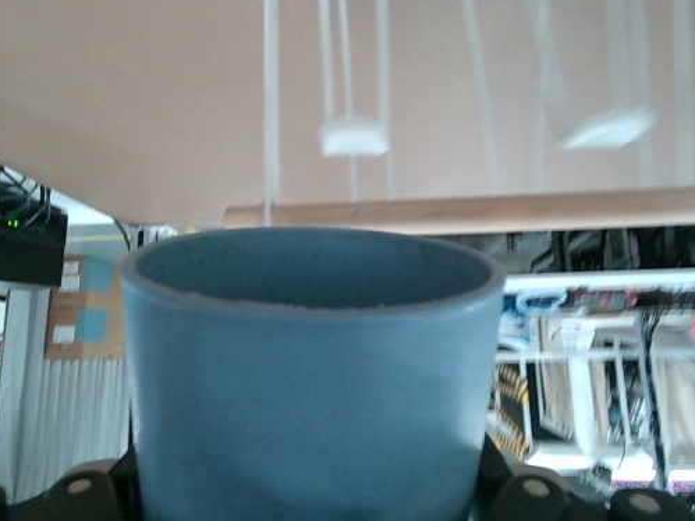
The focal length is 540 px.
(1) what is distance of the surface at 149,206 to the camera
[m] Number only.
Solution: 0.813
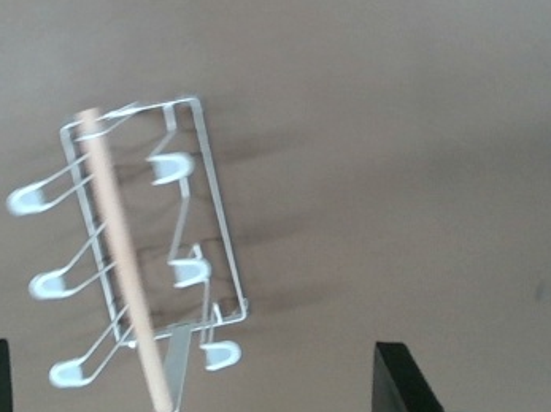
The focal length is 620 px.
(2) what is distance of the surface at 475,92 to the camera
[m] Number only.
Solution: 0.608
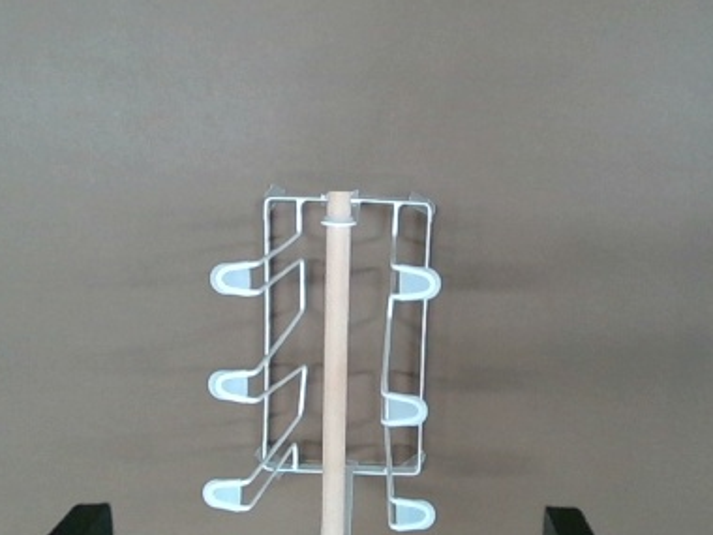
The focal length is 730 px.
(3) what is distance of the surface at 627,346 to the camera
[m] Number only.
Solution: 0.601
